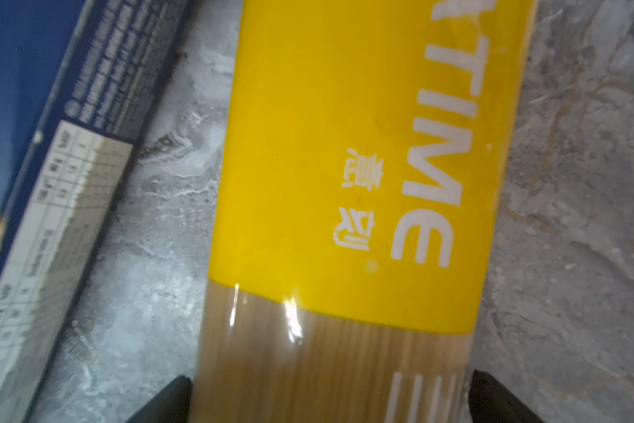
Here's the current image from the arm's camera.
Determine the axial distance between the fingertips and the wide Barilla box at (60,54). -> Approx. 1.3 centimetres.
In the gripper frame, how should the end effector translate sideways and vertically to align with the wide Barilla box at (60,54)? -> Left: 6.0 centimetres, up: 9.2 centimetres.
